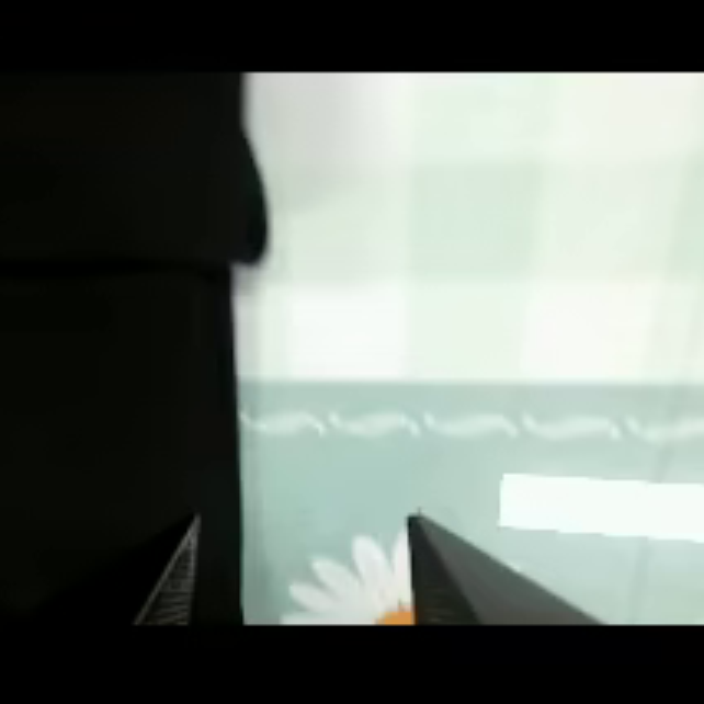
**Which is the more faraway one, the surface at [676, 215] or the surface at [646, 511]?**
the surface at [646, 511]

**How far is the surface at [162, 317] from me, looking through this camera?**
273mm

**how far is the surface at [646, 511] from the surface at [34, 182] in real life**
257mm

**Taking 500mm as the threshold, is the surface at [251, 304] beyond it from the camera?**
no

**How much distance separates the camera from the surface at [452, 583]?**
159mm

